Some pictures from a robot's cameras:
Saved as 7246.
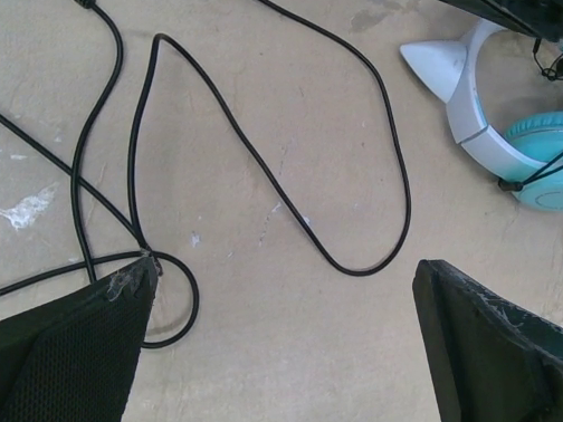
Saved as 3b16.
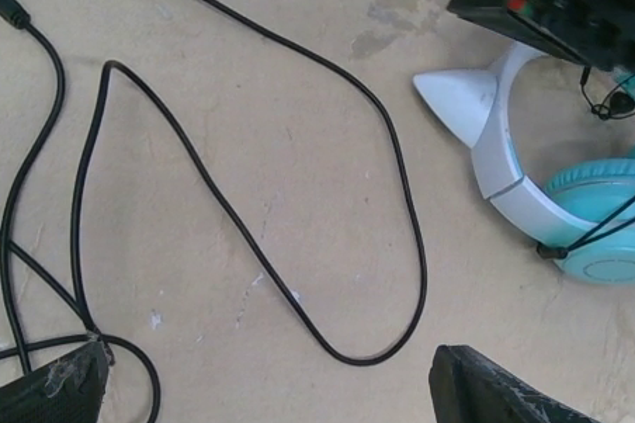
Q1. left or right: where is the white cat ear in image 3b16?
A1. right

